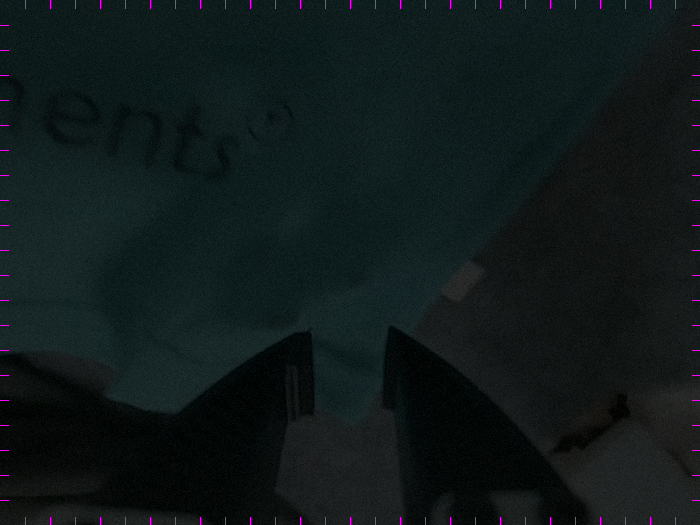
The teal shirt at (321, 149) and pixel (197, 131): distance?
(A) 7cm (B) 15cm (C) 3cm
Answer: (C) 3cm
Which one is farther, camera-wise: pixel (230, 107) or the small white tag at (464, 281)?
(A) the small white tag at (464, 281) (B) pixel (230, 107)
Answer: (A) the small white tag at (464, 281)
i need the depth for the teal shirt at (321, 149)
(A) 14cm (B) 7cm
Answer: (A) 14cm
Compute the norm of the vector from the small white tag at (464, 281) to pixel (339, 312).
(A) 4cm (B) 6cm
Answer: (A) 4cm
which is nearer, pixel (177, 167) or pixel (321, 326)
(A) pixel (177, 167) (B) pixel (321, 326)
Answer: (A) pixel (177, 167)
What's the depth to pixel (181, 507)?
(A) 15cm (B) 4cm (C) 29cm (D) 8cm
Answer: (D) 8cm
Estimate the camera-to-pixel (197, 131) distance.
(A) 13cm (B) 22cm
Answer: (A) 13cm
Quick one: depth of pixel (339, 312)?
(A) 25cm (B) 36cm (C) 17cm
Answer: (C) 17cm
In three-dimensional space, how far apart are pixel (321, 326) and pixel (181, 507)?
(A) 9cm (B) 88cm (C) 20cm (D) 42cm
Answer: (A) 9cm
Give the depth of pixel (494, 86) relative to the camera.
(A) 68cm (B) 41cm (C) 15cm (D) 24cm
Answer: (C) 15cm
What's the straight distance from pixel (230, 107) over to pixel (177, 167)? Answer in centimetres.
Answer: 2cm
